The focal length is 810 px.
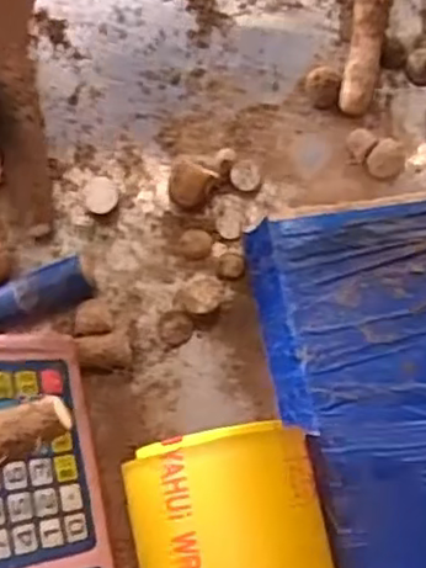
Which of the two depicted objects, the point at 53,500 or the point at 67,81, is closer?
the point at 53,500

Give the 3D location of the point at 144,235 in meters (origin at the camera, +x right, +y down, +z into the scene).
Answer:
(-0.046, -0.032, 0.544)

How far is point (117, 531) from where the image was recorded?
497 mm

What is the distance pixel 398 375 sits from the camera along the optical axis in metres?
0.47

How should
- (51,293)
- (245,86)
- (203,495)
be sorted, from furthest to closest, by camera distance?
(245,86) → (51,293) → (203,495)

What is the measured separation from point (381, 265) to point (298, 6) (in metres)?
0.22

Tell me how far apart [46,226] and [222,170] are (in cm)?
12.2

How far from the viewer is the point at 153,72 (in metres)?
0.57

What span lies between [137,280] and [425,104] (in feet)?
0.77

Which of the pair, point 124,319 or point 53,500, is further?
point 124,319

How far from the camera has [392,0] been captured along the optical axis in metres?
0.57

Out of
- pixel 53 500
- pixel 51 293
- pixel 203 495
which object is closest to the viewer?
pixel 203 495

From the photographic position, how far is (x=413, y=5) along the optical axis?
590 mm

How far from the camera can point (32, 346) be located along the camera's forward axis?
0.48 metres

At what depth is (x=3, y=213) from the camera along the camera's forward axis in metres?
0.54

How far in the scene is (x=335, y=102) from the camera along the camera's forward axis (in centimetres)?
55.8

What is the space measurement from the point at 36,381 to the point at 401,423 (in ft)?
0.69

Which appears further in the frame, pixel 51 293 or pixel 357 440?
pixel 51 293

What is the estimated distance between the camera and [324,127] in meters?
0.56

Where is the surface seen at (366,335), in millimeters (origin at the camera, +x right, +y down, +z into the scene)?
(90, 30, 472)

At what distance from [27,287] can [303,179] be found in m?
0.20

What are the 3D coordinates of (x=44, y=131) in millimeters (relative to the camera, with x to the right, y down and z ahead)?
(-113, -103, 554)

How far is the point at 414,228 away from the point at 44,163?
0.24 m
